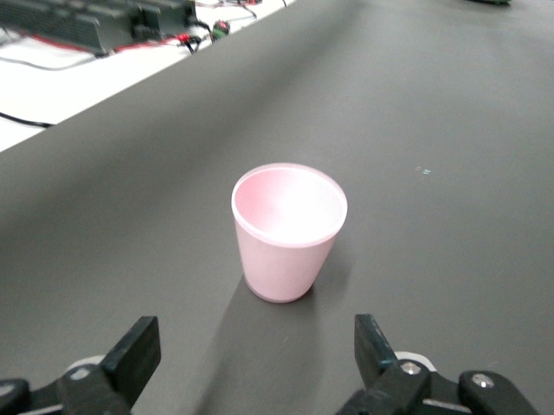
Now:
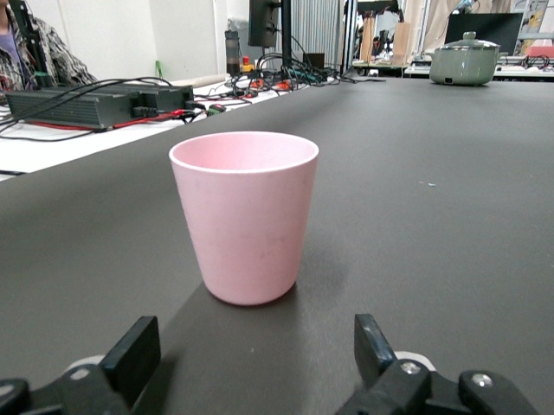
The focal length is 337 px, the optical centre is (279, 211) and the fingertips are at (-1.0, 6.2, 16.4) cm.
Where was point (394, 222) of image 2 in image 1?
[390, 218]
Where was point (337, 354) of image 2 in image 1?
[341, 349]
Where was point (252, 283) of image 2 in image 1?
[282, 280]
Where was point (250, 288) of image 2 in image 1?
[281, 285]
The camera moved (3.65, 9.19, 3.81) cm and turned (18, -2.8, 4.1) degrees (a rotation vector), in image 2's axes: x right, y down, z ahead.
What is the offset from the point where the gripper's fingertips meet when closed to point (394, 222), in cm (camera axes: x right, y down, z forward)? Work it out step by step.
Match in image 1: (390, 218)
Lens distortion: small
Corrected for the turn = (390, 218) rotated by (-18, 2.8, -4.1) degrees = (420, 320)
Disparity in y = 320 − 222 = 98 px
Pixels from centre = 320 − 211 = 109 px
Depth = (focal length × move down − pixels from centre × move ahead) ÷ disparity = (337 × 9.19 − 109 × 3.81) ÷ 98 = (3097.03 − 415.29) ÷ 98 = 2681.74 ÷ 98 = 27.4 cm
Right of the camera = (x − centre x) × depth ÷ focal length = (394 − 279) × 27.4 ÷ 337 = 9.4 cm
Down from the camera = (y − centre y) × depth ÷ focal length = (222 − 211) × 27.4 ÷ 337 = 0.9 cm
From the fingertips = (right, down, depth) − fingertips = (9.4, 0.9, 27.4) − (-1.0, 6.2, 16.4) = (10.4, -5.3, 11.0) cm
If I closed now, would that point be between the fingertips? no
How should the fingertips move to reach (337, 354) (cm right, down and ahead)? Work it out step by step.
Match in image 1: (341, 349)
Lens distortion: small
Corrected for the turn = (341, 349) rotated by (-18, 2.8, -4.1) degrees = (390, 492)
Disparity in y = 492 − 354 = 138 px
Pixels from centre = 492 − 211 = 281 px
Depth = (focal length × move down − pixels from centre × move ahead) ÷ disparity = (337 × 9.19 − 281 × 3.81) ÷ 138 = (3097.03 − 1070.61) ÷ 138 = 2026.42 ÷ 138 = 14.7 cm
Right of the camera = (x − centre x) × depth ÷ focal length = (337 − 279) × 14.7 ÷ 337 = 2.5 cm
Down from the camera = (y − centre y) × depth ÷ focal length = (354 − 211) × 14.7 ÷ 337 = 6.2 cm
From the fingertips = (right, down, depth) − fingertips = (2.5, 6.2, 14.7) − (-1.0, 6.2, 16.4) = (3.5, 0.0, -1.7) cm
If I closed now, would that point be between the fingertips? maybe
